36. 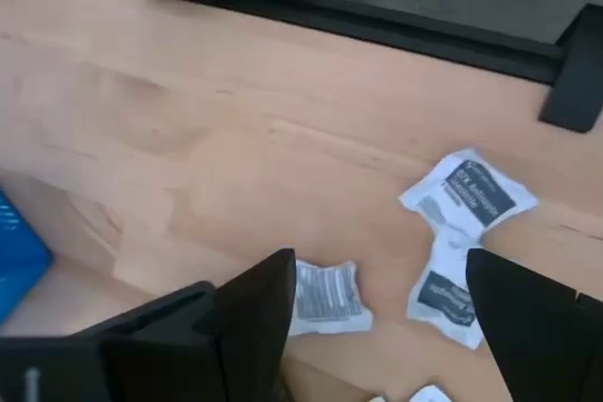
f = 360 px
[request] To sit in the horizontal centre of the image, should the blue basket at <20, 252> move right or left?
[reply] right
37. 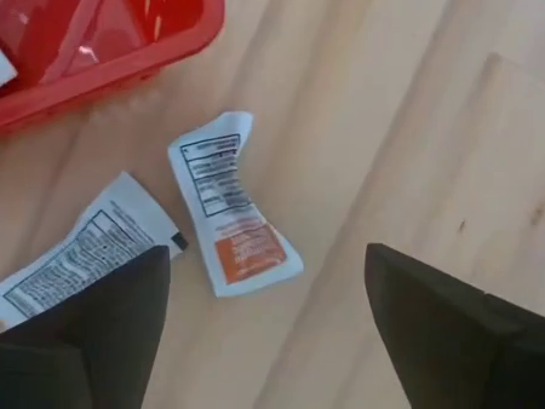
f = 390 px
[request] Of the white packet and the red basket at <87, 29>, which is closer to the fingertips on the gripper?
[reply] white packet
